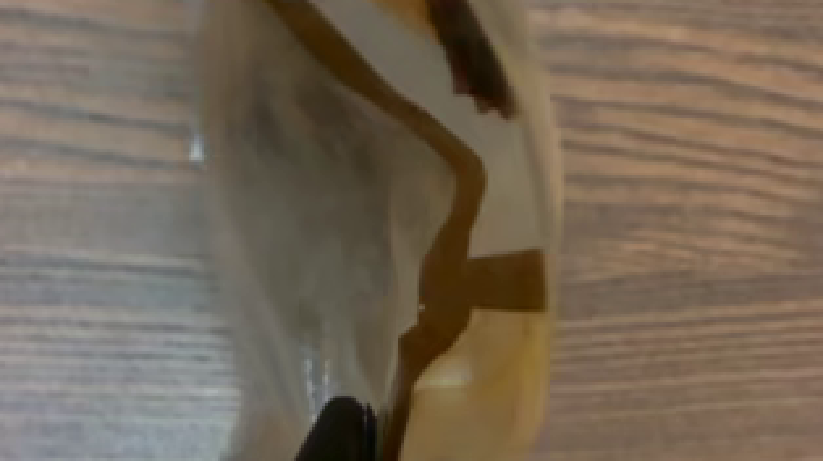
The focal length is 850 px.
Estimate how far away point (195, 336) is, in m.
0.226
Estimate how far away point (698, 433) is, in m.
0.264
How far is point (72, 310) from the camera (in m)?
0.219
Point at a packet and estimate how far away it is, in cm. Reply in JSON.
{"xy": [376, 113], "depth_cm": 21.8}
